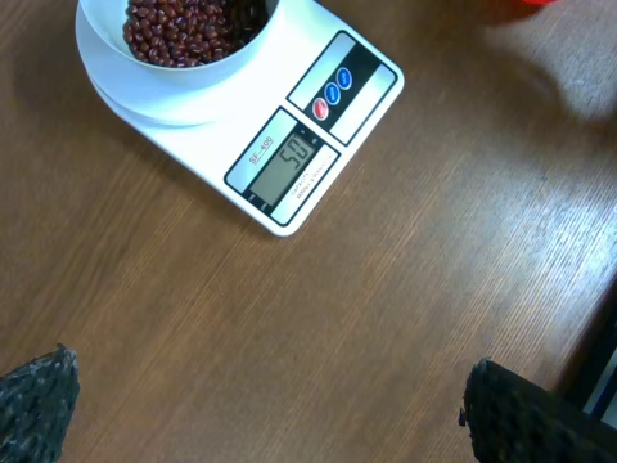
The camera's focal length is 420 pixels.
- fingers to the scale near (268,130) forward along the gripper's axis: 8.8 inches
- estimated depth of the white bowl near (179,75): 9.5 inches
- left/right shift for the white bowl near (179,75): Left 2.3 inches
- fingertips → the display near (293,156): 8.6 inches
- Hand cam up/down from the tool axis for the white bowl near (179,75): Up
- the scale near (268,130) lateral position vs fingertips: Left 0.3 inches
